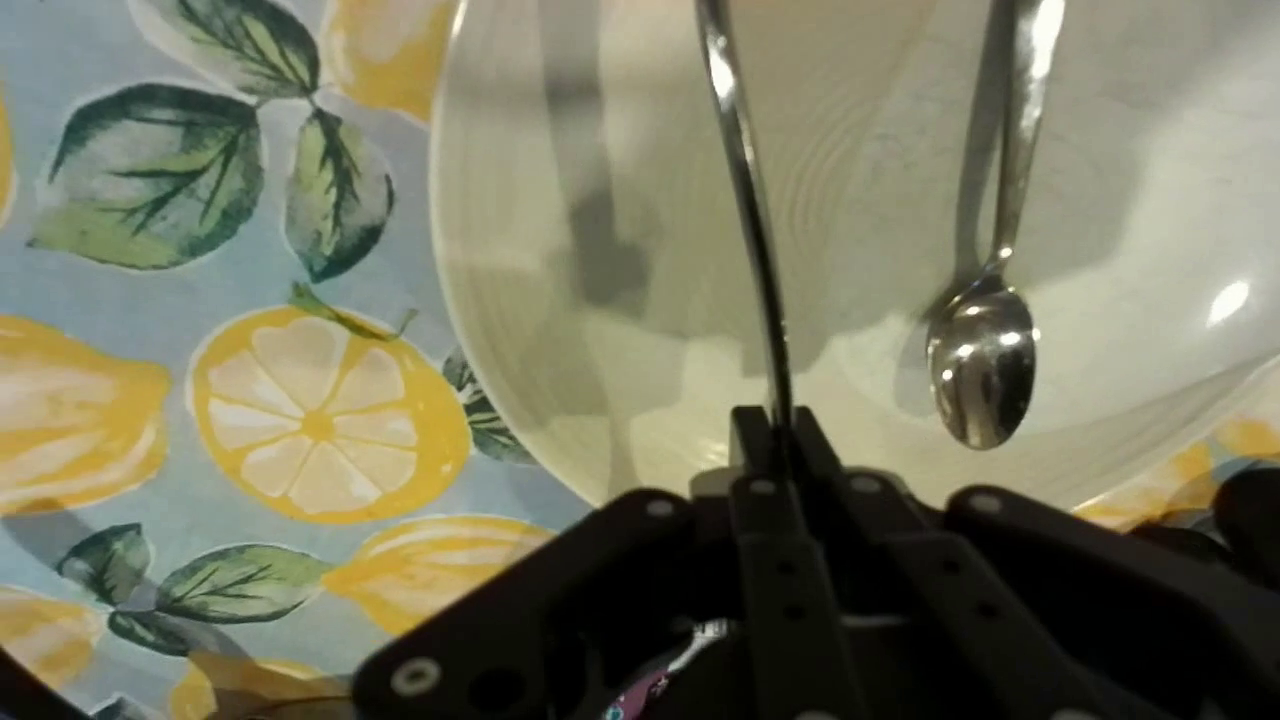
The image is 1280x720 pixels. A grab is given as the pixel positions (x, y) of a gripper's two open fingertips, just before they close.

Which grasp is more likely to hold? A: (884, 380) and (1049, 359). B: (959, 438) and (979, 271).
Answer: A

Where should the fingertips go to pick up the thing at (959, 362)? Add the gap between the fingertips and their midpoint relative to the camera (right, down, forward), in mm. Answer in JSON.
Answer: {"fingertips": [[885, 356], [1055, 343]], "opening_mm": 47, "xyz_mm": [88, -4, 198]}

